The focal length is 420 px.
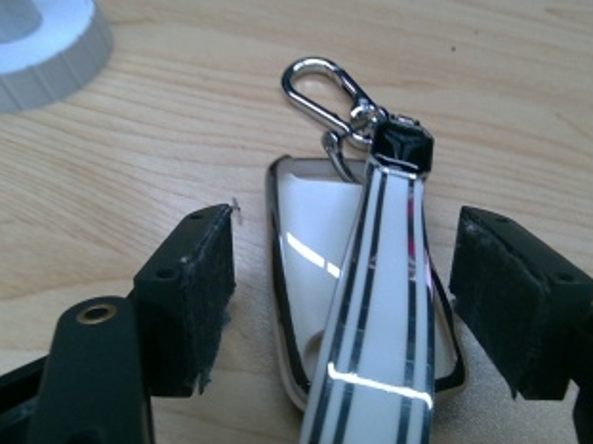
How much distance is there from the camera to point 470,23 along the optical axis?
0.169 m

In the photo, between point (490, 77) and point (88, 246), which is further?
point (490, 77)

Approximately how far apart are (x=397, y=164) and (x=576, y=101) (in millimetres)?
101

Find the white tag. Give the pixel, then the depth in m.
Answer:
(327,271), 0.102 m

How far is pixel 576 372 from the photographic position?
0.213 feet

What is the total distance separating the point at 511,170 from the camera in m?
0.133

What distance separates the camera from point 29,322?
10.8 centimetres

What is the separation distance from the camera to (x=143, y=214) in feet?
0.407

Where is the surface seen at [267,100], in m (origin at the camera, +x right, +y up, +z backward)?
(-0.010, 0.043, -0.147)

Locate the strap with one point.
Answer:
(384, 309)

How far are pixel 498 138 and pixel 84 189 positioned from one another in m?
0.136

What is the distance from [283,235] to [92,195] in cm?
6.3

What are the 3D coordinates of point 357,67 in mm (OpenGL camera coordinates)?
(23, 58, -156)

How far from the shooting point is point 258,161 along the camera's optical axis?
0.134m

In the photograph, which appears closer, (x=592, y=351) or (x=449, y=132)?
(x=592, y=351)

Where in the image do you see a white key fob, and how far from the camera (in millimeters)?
(355, 281), 74 millimeters

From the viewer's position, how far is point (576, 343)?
0.213ft

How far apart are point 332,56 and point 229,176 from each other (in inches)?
2.61

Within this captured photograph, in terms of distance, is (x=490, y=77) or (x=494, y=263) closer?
(x=494, y=263)

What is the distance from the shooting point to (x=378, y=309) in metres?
0.070
